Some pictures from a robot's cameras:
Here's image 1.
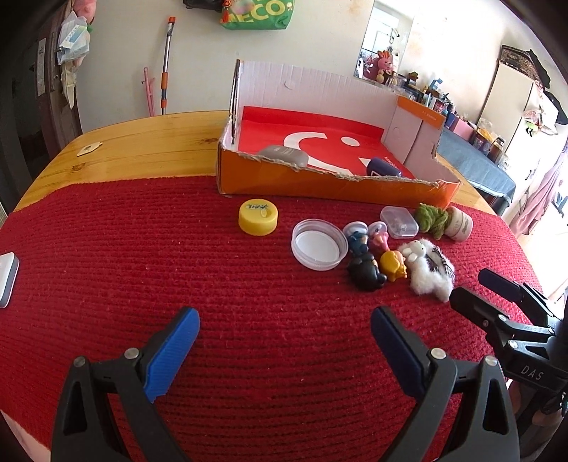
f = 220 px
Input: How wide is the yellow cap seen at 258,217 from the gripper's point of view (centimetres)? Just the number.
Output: 2.9
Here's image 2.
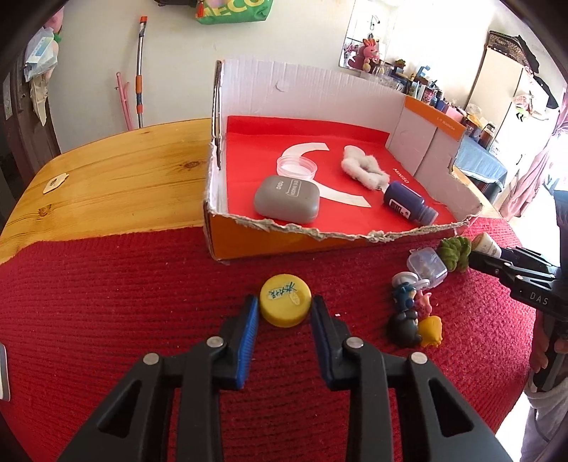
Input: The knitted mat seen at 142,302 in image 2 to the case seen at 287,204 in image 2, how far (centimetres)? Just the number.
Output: 11.9
